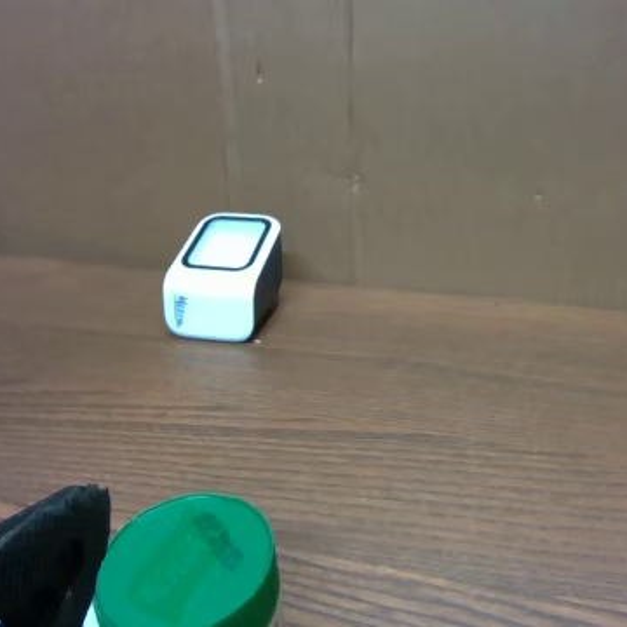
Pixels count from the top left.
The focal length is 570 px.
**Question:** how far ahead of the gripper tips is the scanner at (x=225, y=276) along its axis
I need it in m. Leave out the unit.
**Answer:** 0.409

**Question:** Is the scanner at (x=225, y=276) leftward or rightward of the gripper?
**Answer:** left

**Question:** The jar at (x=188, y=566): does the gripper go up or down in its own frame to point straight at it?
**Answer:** down

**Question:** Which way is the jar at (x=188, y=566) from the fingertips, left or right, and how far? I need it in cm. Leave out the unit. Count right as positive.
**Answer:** -7.0

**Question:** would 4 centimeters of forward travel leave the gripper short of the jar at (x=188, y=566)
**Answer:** Yes

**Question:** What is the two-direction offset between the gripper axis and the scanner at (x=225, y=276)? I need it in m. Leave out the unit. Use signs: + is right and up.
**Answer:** [-0.142, -0.113]

